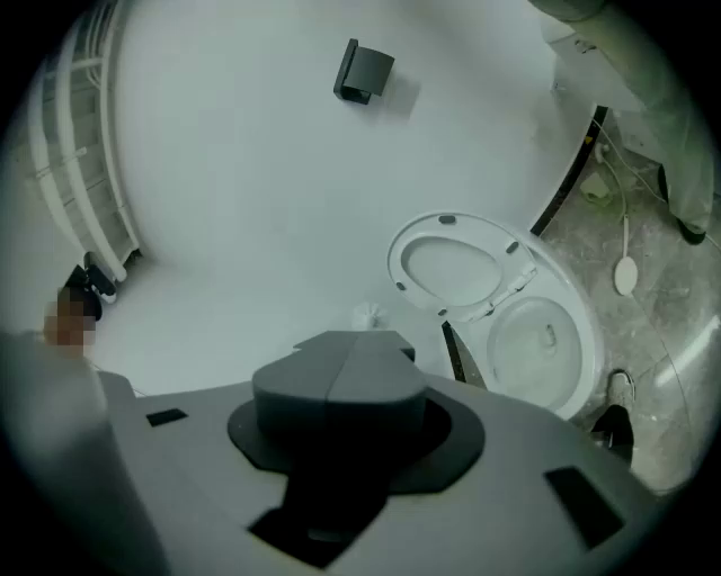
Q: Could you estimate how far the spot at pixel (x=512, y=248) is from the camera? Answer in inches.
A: 13.5 in
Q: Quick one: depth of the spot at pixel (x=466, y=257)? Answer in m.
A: 0.445 m
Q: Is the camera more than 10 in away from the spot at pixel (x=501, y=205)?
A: yep
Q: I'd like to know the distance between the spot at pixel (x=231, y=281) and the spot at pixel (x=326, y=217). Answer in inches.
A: 23.6 in
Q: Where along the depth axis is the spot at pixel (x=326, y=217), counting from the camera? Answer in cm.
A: 73.1 cm
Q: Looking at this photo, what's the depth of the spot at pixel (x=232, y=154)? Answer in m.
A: 0.519 m
